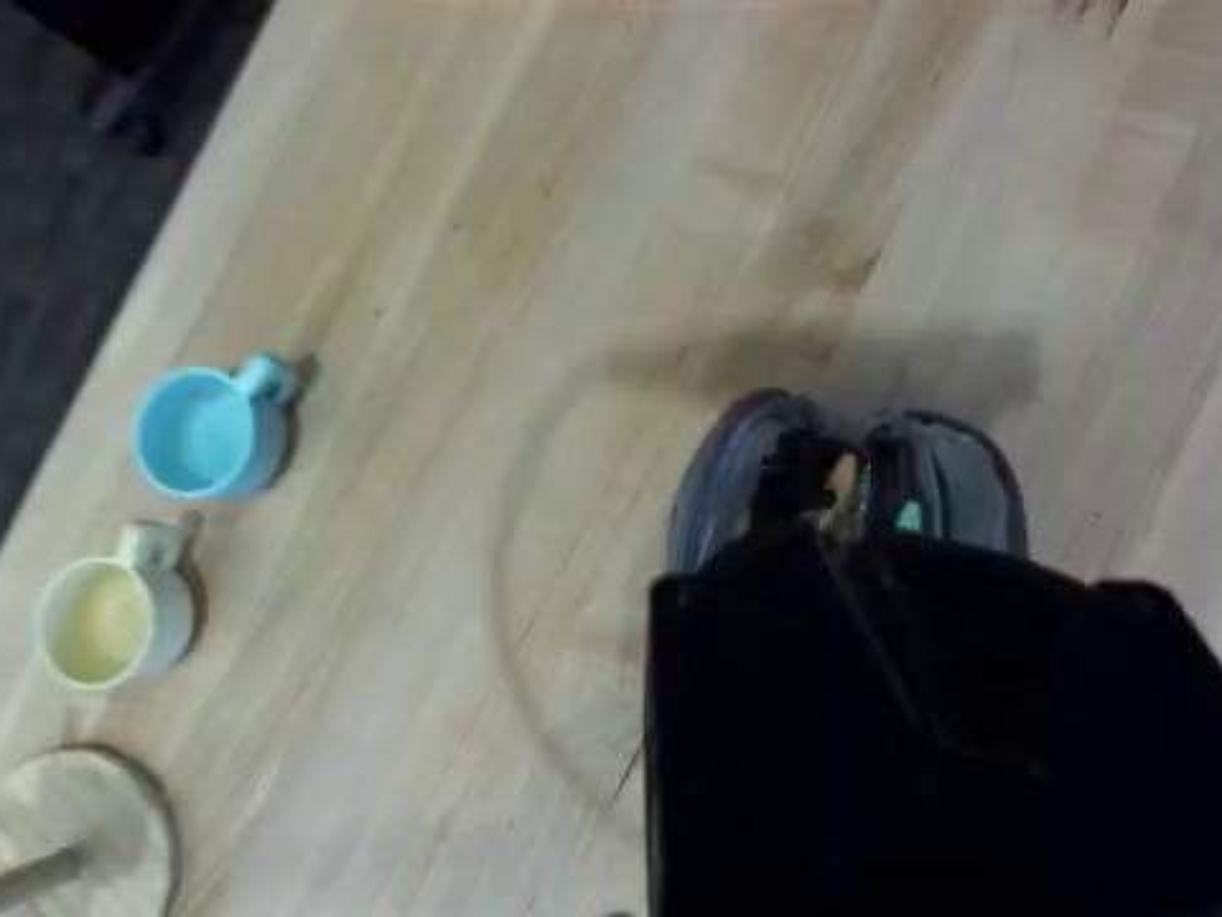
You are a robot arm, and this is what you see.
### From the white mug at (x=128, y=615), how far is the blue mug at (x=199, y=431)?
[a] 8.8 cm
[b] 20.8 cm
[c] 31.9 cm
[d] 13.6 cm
[a]

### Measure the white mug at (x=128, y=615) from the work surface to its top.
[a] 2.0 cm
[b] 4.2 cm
[b]

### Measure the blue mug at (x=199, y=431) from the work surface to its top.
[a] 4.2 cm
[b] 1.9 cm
[a]

